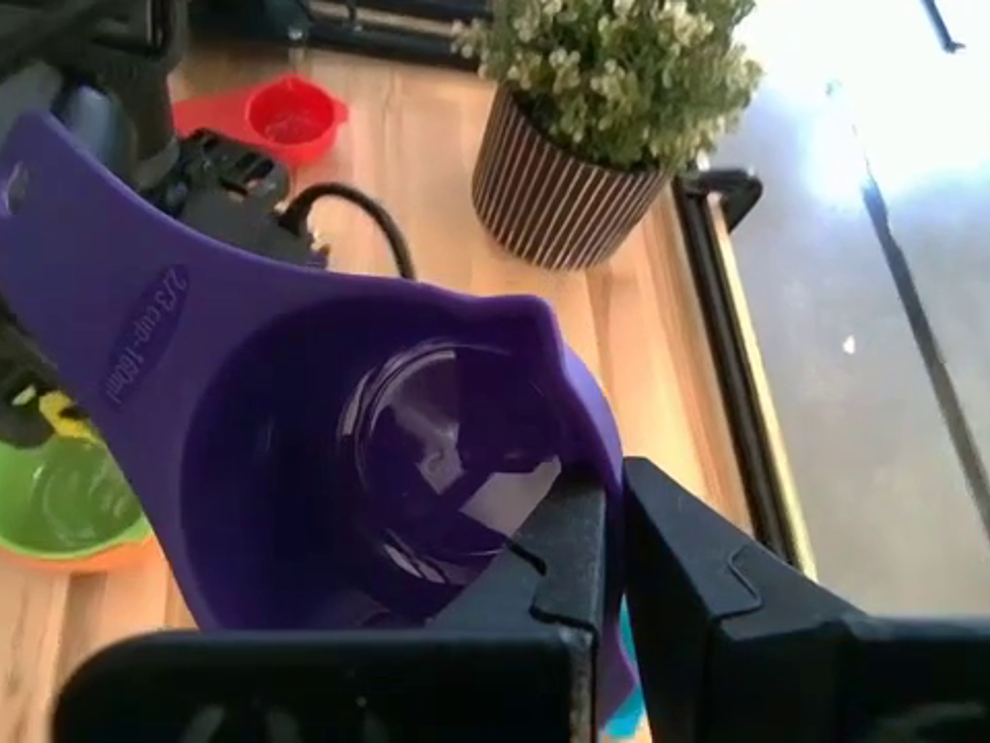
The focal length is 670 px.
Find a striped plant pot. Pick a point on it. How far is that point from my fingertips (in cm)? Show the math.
Where the fingertips would meet: at (614, 488), depth ≈ 10.9 cm
Striped plant pot: at (562, 207), depth ≈ 43.9 cm
Ahead = object depth - fingertip depth = 43.9 - 10.9 = 33.0 cm
Right of the fingertips ≈ -0.2 cm
Down from the fingertips ≈ -12.8 cm
Total distance = √(ahead² + right² + down²) = √(33.0² + (-0.2)² + (-12.8)²) = 35.4 cm
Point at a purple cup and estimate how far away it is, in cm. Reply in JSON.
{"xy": [345, 420], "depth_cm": 12.9}
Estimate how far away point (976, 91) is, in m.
2.621
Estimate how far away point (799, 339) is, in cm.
177.5
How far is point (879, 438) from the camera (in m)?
1.715
